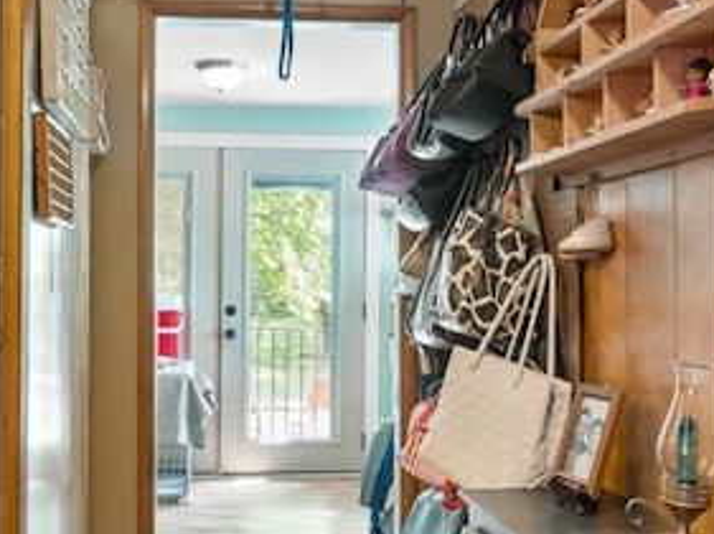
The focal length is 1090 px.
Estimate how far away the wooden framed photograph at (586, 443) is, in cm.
241.6
